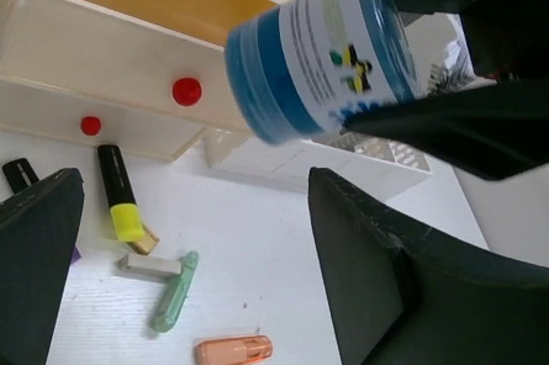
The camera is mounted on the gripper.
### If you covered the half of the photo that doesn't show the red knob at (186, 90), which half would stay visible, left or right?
left

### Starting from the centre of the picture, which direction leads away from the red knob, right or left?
right

